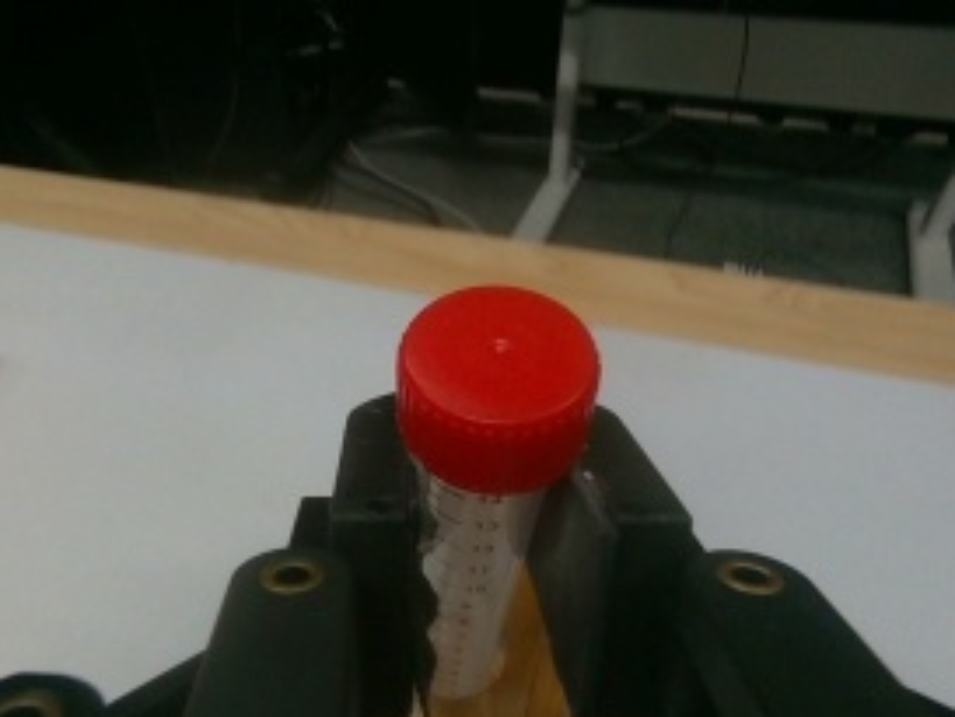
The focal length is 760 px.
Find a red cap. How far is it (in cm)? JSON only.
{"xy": [498, 358], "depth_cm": 7.7}
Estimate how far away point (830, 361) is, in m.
0.369
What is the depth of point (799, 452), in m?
0.303
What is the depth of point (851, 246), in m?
1.529
